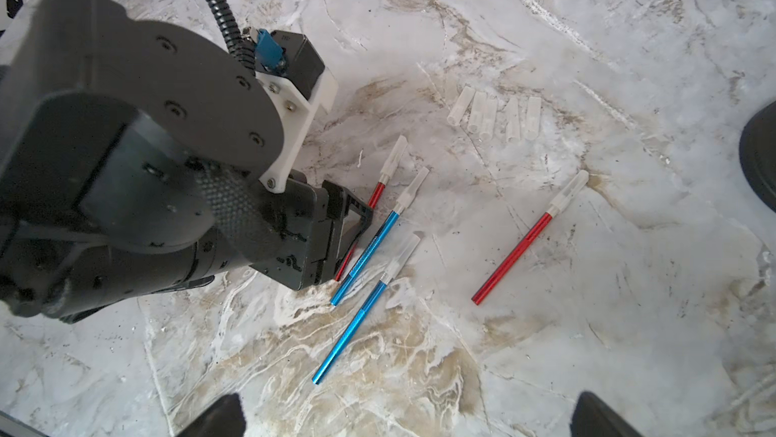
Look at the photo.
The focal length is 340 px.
(1) If the translucent whitish cap at pixel column 413, row 239 rolls and bumps the translucent white cap at pixel column 578, row 182, does the translucent white cap at pixel column 578, row 182 get pushed right or left as the camera sees it?
Solution: right
(2) Sweeping the translucent white cap at pixel column 578, row 182 closer to the translucent whitish cap at pixel column 413, row 239: fingers go on which side of the translucent white cap at pixel column 578, row 182, left or right, in the camera view?
Solution: right
